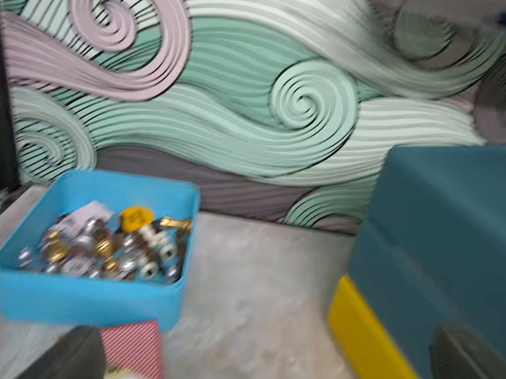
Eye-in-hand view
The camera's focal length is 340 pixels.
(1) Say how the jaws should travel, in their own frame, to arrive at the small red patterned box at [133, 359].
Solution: It's 127 mm left, 227 mm down and 139 mm forward in the gripper's frame.
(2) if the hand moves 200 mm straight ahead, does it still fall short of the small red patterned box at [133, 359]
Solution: No
